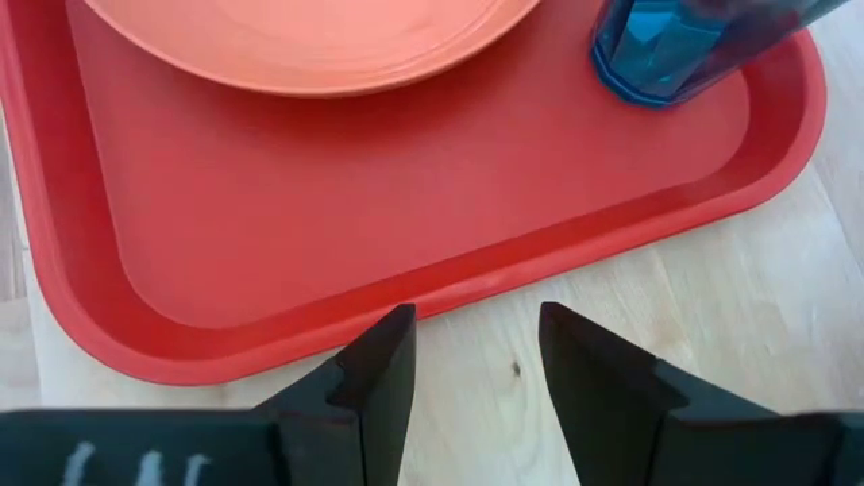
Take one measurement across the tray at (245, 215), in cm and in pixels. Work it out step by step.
True size ~ 30.4 cm
Opposite edges: (22, 192), (776, 192)
Apparent size = 776 - 22 = 754 px
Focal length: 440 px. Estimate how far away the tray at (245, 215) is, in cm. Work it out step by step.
Distance from the camera = focal length * true size / apparent size = 440 * 30.4 / 754 = 17.7 cm
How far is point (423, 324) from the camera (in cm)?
18.9
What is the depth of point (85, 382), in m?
0.18
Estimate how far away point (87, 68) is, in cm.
19.9
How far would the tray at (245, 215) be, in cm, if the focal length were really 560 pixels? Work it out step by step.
Distance from the camera = focal length * true size / apparent size = 560 * 30.4 / 754 = 22.6 cm
